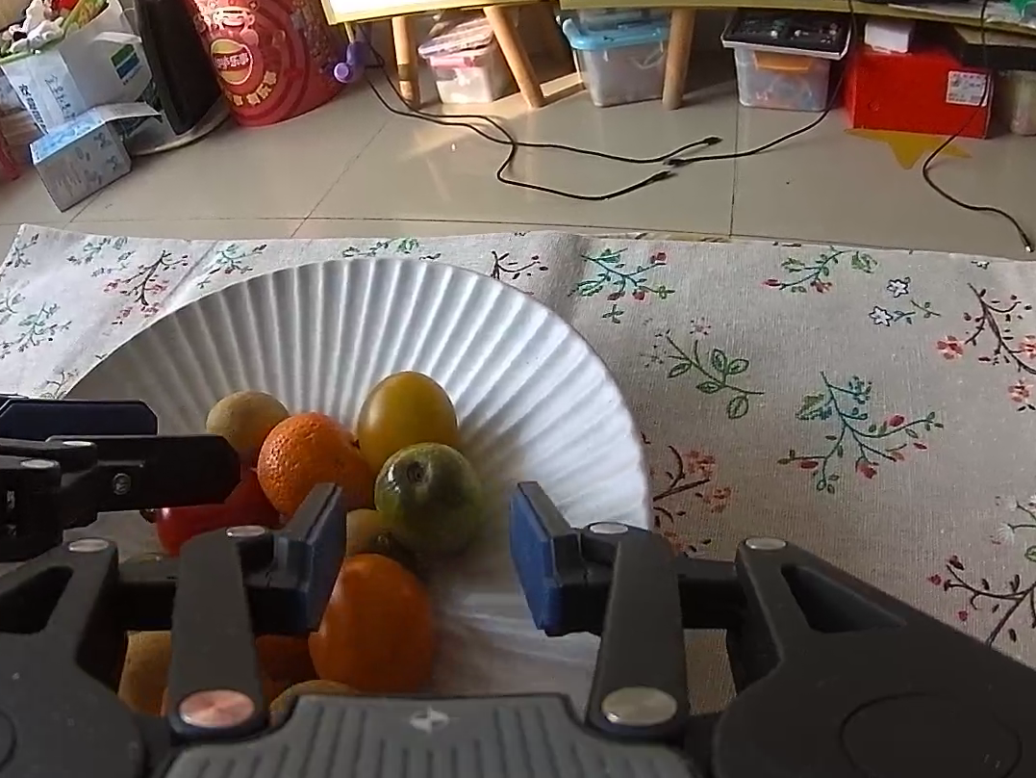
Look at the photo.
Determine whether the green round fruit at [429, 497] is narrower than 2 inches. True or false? True.
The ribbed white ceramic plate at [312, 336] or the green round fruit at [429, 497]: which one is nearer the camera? Depth-wise, of the ribbed white ceramic plate at [312, 336] and the green round fruit at [429, 497], the nearer is the green round fruit.
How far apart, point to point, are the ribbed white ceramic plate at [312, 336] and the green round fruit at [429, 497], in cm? The distance from the ribbed white ceramic plate at [312, 336] to the green round fruit at [429, 497] is 10.2 centimetres.
